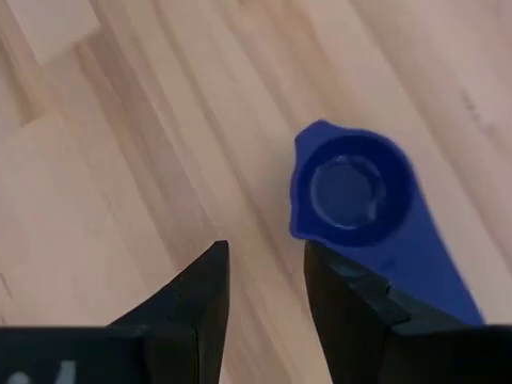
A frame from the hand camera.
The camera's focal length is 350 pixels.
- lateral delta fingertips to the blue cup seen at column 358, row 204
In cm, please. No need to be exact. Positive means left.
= -4
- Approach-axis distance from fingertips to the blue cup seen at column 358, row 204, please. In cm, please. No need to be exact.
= 5
